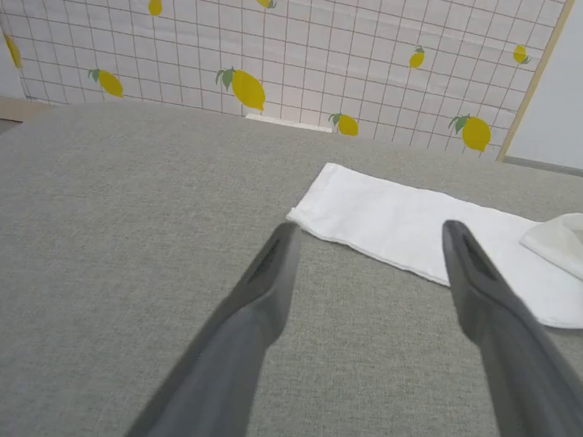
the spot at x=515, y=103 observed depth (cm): 80.4
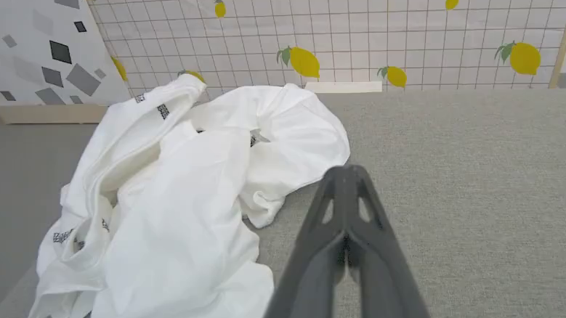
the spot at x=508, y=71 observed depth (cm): 86.3
